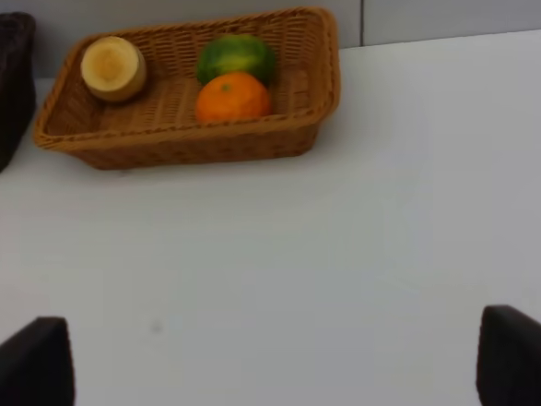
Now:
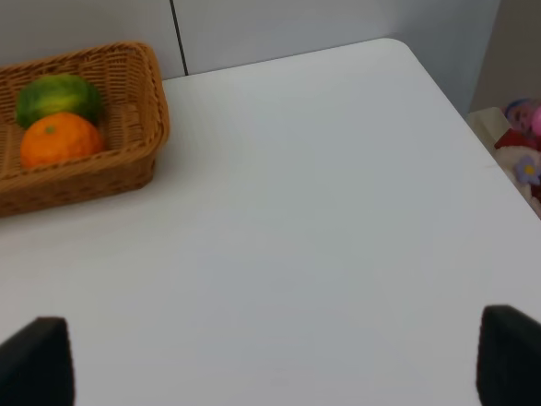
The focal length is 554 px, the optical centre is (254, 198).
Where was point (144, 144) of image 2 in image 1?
[312, 112]
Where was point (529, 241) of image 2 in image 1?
out of view
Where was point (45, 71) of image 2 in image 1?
[228, 30]
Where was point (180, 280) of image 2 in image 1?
[327, 254]
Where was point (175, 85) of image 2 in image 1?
[351, 55]
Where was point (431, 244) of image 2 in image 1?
out of view
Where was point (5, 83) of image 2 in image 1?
[191, 38]
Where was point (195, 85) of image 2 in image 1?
[373, 56]
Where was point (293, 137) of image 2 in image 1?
[471, 124]
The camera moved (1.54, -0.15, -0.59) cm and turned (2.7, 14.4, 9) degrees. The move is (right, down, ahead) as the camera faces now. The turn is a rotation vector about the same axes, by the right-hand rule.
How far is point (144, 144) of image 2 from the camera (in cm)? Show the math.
Same point in image 1: (312, 112)
Lens distortion: small
Corrected for the turn = (312, 112) rotated by (-2.7, -14.4, -9) degrees = (160, 141)
Shift in x = 160 - 144 = 16 px
Pixels from centre = 160 - 254 = -94 px
Depth = (focal length * move right - pixels from centre * move ahead) / shift = (554 * 1.54 - (-94) * (-0.59)) / 16 = (853.16 - 55.46) / 16 = 797.7 / 16 = 49.9 cm
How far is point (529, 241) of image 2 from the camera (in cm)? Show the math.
Same point in image 1: out of view, so can't triangulate
Estimated depth: about 45.3 cm
